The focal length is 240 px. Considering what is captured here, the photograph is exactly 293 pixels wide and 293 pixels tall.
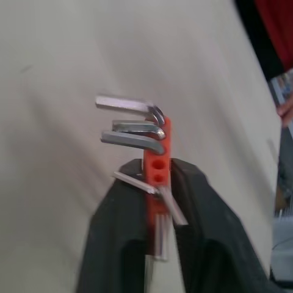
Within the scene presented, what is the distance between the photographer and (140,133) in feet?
0.27

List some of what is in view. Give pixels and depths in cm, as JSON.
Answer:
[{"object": "orange holder", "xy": [157, 172], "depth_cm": 7.9}]

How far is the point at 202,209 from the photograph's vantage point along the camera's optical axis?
6.7cm

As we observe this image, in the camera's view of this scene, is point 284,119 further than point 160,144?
Yes

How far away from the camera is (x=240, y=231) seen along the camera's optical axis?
64mm

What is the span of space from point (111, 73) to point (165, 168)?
0.10 metres

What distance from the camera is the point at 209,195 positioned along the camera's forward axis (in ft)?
0.24

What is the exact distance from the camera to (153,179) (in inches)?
3.09

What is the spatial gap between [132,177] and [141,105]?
0.03 metres

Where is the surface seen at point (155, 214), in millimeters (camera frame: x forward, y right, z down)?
(77, 3, 22)

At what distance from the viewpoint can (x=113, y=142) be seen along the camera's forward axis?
0.252 feet

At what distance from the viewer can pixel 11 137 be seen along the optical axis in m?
0.10

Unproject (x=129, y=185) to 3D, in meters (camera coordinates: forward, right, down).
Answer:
(0.079, -0.006, 0.013)

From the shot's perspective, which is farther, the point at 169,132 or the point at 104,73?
the point at 104,73

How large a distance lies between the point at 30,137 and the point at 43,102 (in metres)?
0.02

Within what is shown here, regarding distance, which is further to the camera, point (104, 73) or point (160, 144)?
point (104, 73)

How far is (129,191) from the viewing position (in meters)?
0.08
